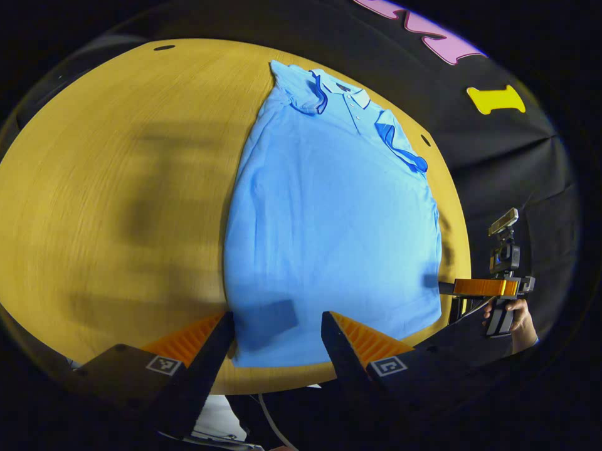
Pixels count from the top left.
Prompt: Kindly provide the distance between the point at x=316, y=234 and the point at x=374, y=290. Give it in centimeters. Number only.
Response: 10.5

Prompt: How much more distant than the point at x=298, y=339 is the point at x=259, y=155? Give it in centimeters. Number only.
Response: 3.1

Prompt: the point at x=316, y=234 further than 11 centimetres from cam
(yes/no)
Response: yes

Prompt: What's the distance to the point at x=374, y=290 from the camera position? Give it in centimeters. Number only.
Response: 21.0

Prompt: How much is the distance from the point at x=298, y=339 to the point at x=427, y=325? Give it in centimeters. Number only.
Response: 24.9

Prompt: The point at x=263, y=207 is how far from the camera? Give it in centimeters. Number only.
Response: 17.1

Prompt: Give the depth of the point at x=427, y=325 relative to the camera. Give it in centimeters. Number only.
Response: 24.8

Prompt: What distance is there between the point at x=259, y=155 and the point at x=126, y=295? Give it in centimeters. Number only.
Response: 18.8

